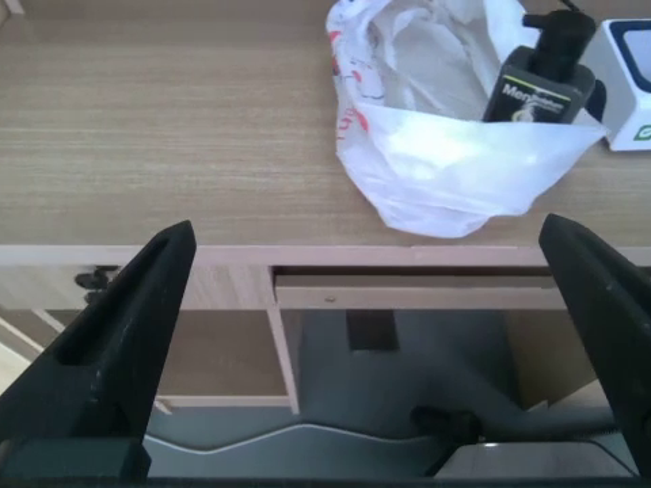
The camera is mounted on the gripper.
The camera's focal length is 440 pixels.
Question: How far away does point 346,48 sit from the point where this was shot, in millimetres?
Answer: Close to 391 mm.

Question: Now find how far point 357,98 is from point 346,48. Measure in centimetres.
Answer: They're about 9.6 cm apart.

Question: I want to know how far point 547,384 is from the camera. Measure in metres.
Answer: Looks like 0.862 m.

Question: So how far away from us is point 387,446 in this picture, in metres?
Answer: Estimated at 0.921 m.

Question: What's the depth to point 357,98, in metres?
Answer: Estimated at 0.323 m.

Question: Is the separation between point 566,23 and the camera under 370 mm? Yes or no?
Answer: yes

